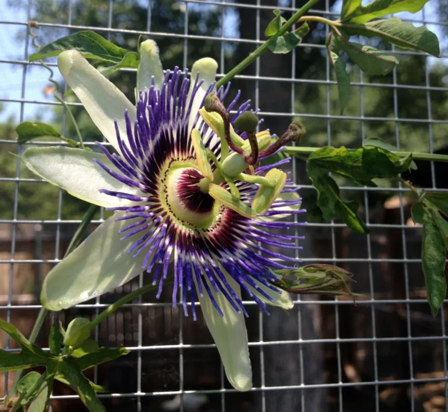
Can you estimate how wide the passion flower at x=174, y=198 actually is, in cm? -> 9.5
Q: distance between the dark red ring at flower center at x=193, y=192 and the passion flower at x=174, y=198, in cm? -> 0.6
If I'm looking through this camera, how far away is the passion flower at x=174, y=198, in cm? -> 17.0
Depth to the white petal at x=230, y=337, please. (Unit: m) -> 0.164
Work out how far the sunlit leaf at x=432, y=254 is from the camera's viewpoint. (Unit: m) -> 0.183
